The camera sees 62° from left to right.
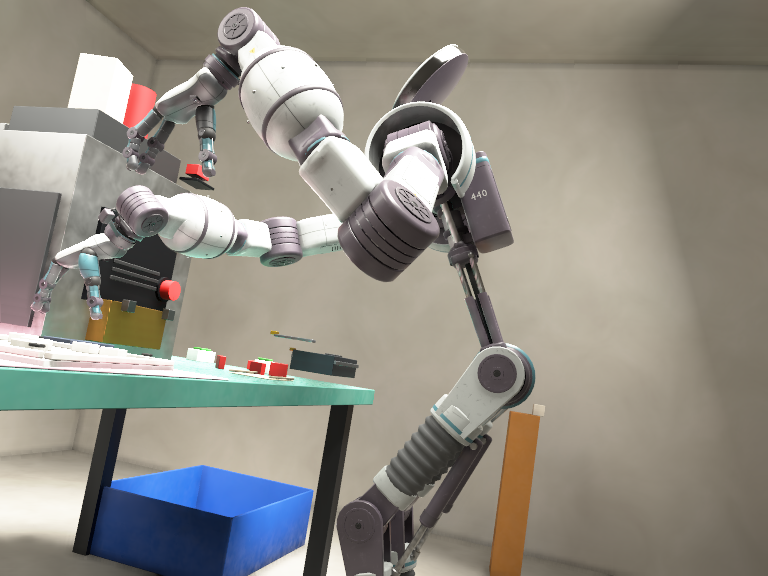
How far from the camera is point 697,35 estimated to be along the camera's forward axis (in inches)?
125.46

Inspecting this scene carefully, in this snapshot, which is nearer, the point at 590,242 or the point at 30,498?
the point at 30,498

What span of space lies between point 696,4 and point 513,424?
2.116m

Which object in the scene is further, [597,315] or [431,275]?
[431,275]

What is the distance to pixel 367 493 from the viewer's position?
1.355m

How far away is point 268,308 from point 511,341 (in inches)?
58.10

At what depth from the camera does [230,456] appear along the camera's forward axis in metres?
3.803

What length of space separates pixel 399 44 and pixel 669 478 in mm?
2774

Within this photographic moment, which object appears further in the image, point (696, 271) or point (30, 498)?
point (696, 271)

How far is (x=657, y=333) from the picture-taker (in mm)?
3273

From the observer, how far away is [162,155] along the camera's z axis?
1748 mm

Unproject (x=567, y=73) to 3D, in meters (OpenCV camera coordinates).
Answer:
(1.047, -1.224, 3.636)

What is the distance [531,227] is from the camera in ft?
11.625

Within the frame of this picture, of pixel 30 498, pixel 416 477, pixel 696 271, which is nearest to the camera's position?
pixel 416 477

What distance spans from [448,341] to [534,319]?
0.485 meters

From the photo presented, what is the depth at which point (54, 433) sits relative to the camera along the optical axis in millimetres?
3957

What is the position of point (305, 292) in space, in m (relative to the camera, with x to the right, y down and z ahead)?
(-0.475, 0.027, 3.851)

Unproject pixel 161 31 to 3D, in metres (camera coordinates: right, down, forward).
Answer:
(-1.412, -1.627, 4.041)

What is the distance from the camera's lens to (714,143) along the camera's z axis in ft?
11.005

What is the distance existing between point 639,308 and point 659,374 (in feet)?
1.146

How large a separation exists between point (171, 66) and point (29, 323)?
3.526 metres

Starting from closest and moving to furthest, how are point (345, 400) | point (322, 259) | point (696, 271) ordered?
point (345, 400)
point (696, 271)
point (322, 259)

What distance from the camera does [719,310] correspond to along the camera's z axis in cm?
321.2
